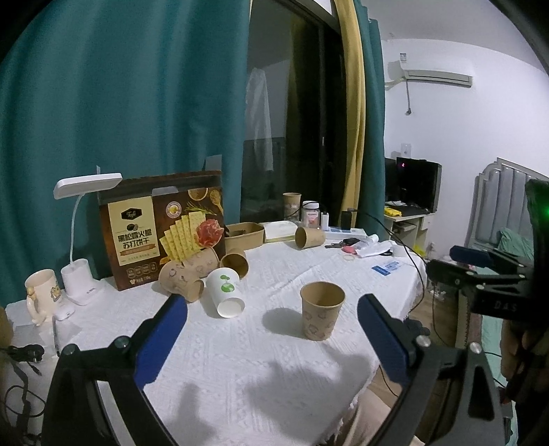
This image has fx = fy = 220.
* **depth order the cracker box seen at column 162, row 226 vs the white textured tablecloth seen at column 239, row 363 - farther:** the cracker box
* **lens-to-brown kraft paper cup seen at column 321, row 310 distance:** 0.297 meters
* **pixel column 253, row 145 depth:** 1.629 meters
